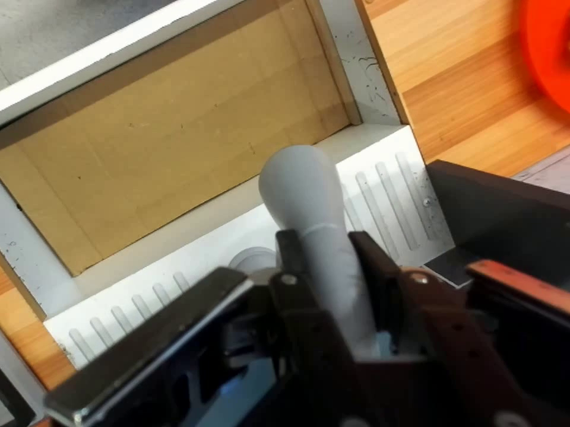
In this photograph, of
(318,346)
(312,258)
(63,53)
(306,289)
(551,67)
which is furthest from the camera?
(63,53)

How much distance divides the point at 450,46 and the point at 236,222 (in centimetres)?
21.7

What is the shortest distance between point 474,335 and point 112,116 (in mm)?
383

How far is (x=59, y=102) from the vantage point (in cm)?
38.3

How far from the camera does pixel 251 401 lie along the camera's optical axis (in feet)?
0.378

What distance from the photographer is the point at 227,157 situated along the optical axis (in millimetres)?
442

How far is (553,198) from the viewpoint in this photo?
0.805 feet

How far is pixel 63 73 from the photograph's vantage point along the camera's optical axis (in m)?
0.312

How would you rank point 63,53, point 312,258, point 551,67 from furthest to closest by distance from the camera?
point 63,53 > point 551,67 > point 312,258

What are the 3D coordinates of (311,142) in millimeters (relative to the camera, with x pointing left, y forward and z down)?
(-27, 459, -75)

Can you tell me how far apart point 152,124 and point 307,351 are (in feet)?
1.194

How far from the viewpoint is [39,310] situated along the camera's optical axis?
349mm

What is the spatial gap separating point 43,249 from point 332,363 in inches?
15.91

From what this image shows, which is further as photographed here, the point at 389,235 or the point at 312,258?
the point at 389,235

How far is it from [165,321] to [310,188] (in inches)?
3.76

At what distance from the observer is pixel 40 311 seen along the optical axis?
348 mm

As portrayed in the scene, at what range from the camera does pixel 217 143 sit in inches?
17.10

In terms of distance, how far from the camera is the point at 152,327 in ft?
0.318

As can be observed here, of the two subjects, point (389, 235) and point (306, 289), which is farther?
point (389, 235)

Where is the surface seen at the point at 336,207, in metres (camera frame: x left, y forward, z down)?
(-0.020, 0.174, -0.002)

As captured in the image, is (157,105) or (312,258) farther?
(157,105)

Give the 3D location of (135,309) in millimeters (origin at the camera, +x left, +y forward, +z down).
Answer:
(123, 352, 80)

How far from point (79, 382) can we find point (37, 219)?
1.273 ft
